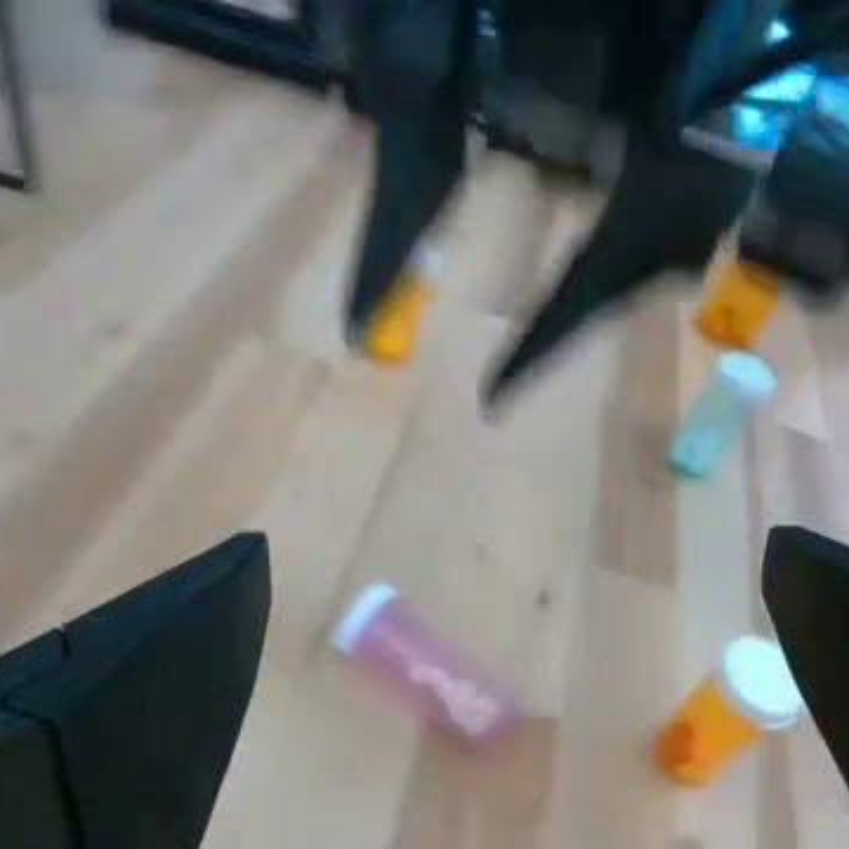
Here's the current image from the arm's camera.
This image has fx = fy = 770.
| horizontal and vertical fingertip correction for the white cap @ [760, 687] | right: 8.2 cm / down: 9.2 cm |
| tool tip to the small orange bottle @ [739, 303] along axis | 35.5 cm |
| offset from gripper axis to the pink bottle @ [383, 635] | left: 3.4 cm / down: 10.9 cm |
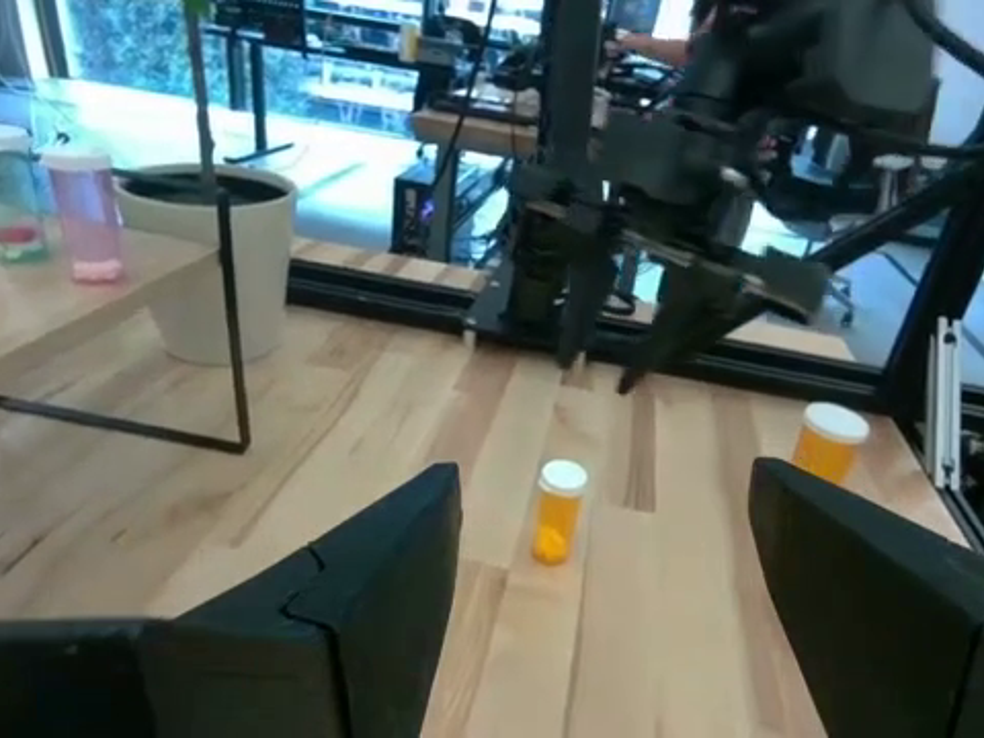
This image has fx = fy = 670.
| horizontal and vertical fingertip correction for the small bottle @ [78, 165] | left: 22.2 cm / up: 4.3 cm |
| tool tip to the small bottle @ [78, 165] along axis | 21.7 cm |
